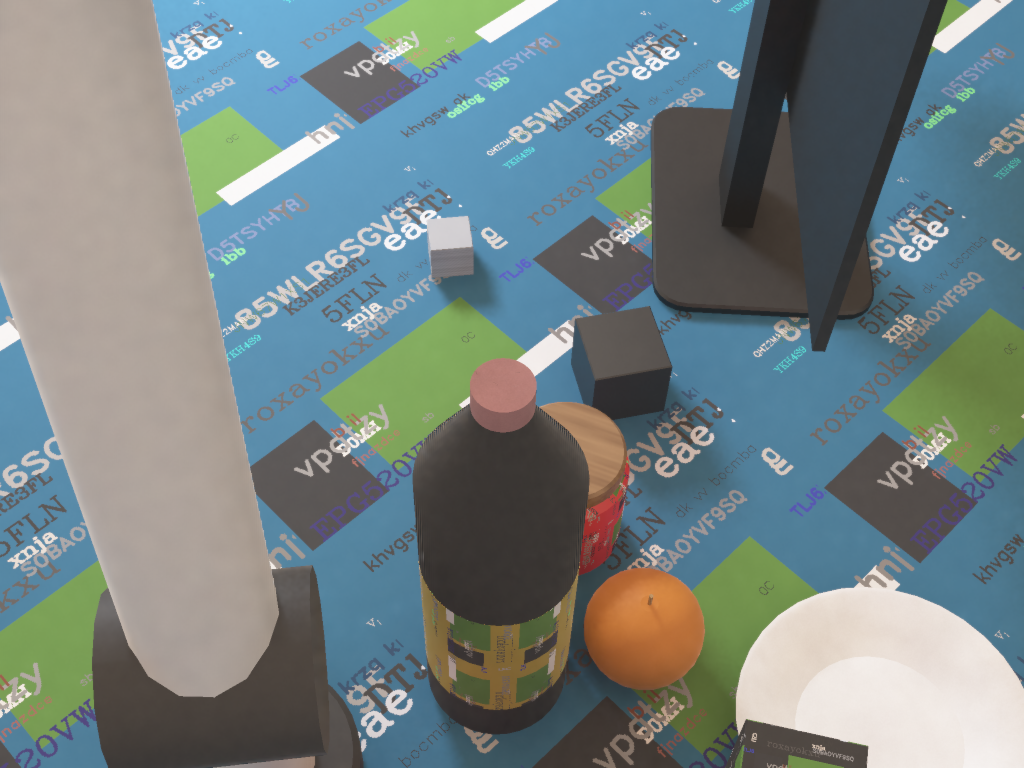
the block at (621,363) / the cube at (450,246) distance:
18 centimetres
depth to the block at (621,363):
93 centimetres
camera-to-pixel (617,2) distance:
124 centimetres
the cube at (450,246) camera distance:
101 centimetres
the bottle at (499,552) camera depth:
64 centimetres
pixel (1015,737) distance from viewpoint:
81 centimetres
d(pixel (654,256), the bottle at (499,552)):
46 centimetres
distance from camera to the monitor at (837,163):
78 centimetres
